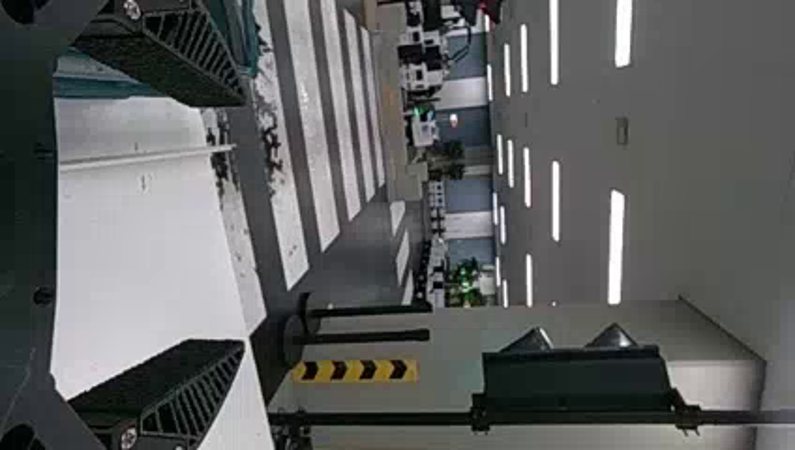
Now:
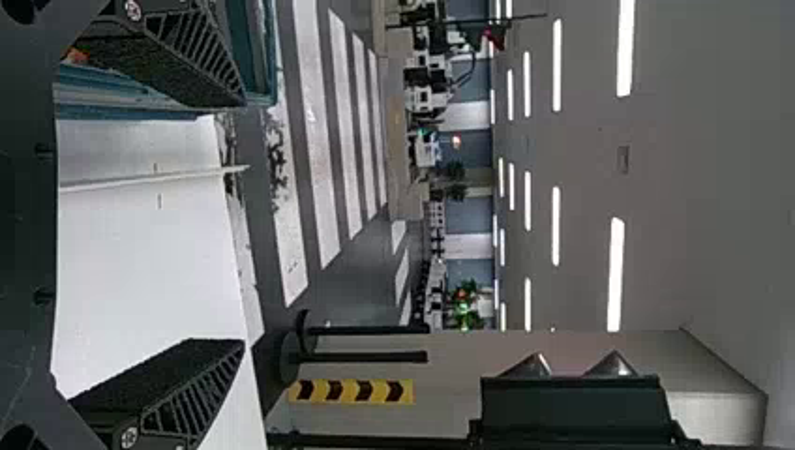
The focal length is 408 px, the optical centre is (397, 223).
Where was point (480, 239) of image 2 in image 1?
[481, 217]
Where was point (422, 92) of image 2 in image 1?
[417, 70]
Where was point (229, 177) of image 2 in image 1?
[223, 160]
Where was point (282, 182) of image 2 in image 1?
[277, 166]
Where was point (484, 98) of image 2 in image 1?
[481, 74]
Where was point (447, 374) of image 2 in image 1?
[449, 350]
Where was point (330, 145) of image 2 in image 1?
[326, 126]
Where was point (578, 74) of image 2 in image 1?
[576, 45]
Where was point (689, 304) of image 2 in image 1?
[688, 275]
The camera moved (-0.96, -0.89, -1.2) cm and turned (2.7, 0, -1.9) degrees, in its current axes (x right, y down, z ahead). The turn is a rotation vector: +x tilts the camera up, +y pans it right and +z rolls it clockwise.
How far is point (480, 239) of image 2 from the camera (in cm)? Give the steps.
In image 1: (481, 217)
Lens distortion: small
Corrected for the turn = (481, 217) rotated by (-2.7, 0, 1.9) degrees = (481, 239)
Disparity in x = 481 - 480 = 1 px, too small to triangulate
Estimated depth ≈ 1208.8 cm
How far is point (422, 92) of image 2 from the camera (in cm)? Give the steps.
In image 1: (417, 70)
Lens distortion: small
Corrected for the turn = (417, 70) rotated by (-2.7, 0, 1.9) degrees = (421, 92)
Disparity in x = 421 - 422 = -1 px, too small to triangulate
Estimated depth ≈ 878.1 cm
